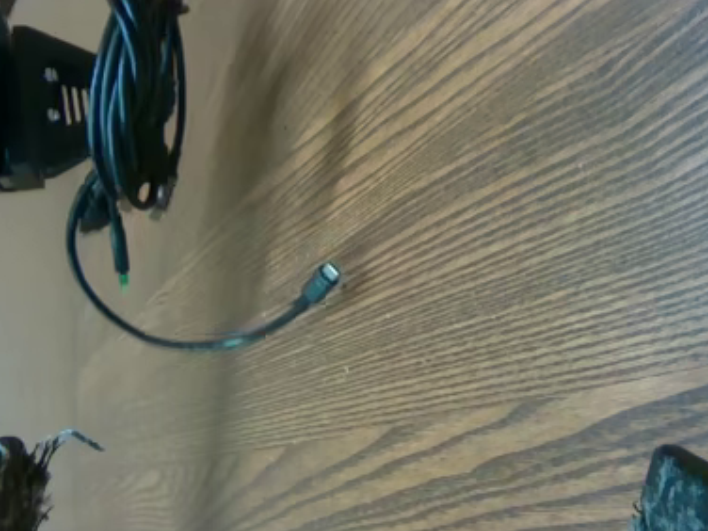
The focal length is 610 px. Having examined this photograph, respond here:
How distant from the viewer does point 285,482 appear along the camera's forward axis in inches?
13.56

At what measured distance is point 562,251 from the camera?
193mm

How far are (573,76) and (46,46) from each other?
247mm

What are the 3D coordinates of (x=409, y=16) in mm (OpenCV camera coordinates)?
(24, -109, 265)

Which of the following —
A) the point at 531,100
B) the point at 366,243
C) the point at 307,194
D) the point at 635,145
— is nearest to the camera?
the point at 635,145

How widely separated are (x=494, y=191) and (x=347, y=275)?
0.331ft

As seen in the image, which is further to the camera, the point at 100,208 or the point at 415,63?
the point at 100,208

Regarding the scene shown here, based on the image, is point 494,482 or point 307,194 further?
point 307,194

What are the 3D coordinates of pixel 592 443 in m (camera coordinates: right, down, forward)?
(0.071, 0.053, 0.182)

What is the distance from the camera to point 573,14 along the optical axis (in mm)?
192

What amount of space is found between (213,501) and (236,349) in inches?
4.54

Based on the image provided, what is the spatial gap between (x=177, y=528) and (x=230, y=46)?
38.1 centimetres

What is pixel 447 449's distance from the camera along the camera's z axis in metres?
0.234

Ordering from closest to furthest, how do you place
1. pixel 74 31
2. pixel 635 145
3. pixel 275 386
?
pixel 635 145, pixel 275 386, pixel 74 31

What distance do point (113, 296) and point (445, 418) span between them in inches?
23.80

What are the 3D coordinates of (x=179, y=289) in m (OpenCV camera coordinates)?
(-0.149, 0.020, 0.522)

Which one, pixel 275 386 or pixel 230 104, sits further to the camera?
pixel 230 104

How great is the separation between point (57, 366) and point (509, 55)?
3.036 ft

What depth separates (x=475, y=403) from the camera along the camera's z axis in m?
0.223

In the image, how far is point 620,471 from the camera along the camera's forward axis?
0.174 meters

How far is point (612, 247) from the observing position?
17.8 centimetres

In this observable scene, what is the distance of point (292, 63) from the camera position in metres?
0.358

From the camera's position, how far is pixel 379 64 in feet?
0.923
